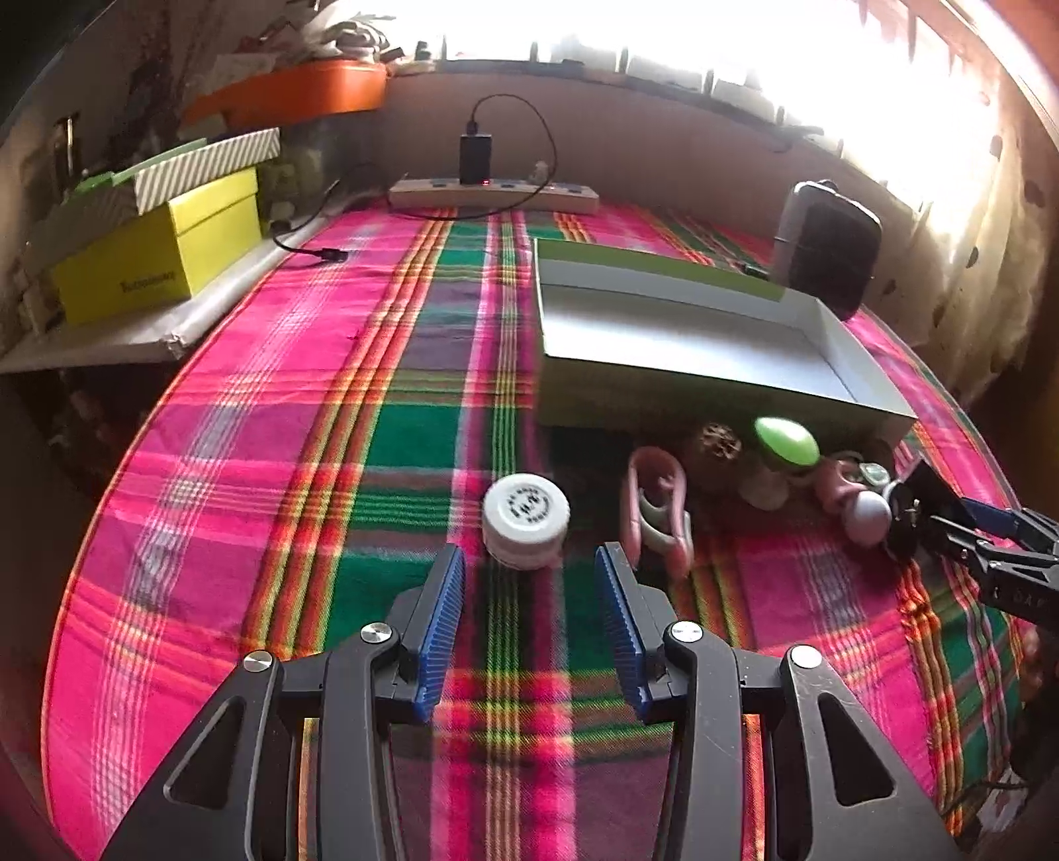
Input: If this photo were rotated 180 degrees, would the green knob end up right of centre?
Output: no
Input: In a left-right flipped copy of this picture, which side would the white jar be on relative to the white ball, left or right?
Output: right
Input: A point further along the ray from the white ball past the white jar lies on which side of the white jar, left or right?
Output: left
